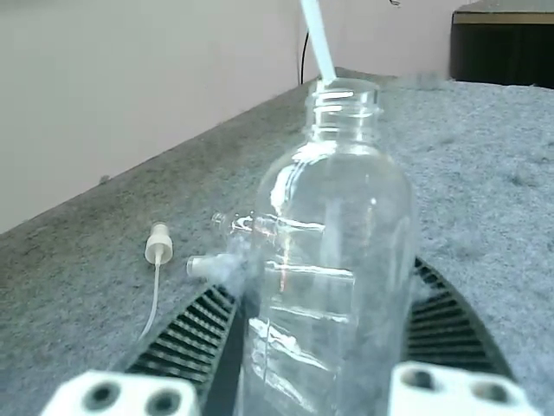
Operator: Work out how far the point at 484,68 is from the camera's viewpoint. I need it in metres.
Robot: ~1.133 m
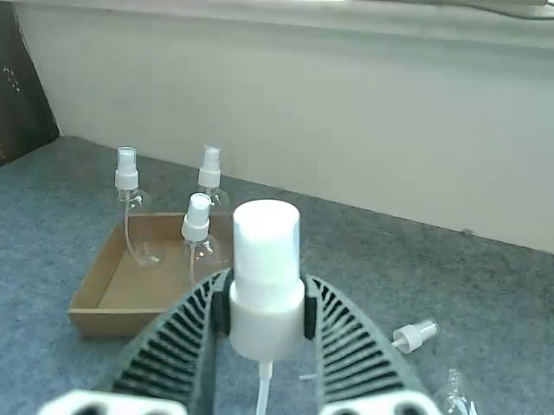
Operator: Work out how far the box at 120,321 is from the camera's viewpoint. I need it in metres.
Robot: ~0.368 m
